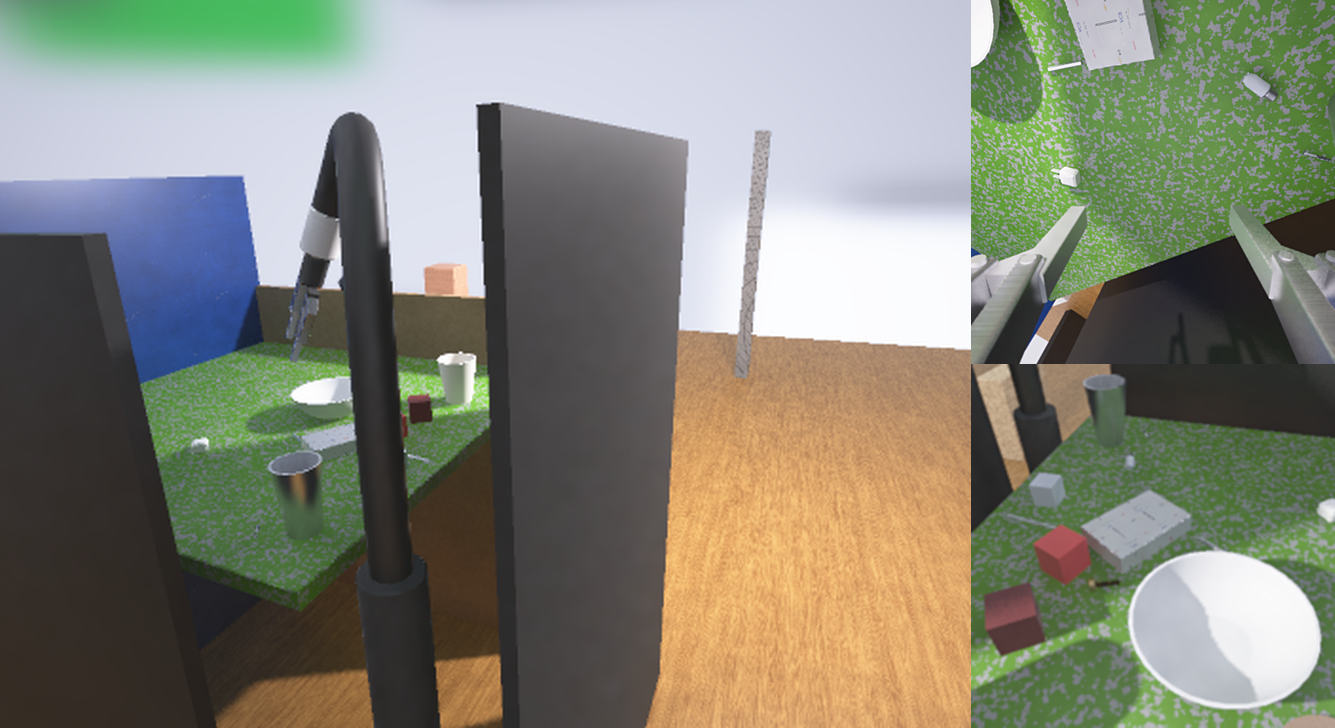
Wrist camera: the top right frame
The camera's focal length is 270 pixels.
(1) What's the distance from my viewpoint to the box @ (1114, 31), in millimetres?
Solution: 284 millimetres
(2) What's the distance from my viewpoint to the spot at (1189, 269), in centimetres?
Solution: 71.7 centimetres
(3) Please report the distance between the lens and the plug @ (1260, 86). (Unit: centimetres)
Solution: 28.4 centimetres
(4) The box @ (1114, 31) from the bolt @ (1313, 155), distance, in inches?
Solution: 10.7 inches
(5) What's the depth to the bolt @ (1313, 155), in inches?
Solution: 12.6 inches
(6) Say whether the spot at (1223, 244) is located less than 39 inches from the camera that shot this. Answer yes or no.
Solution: yes
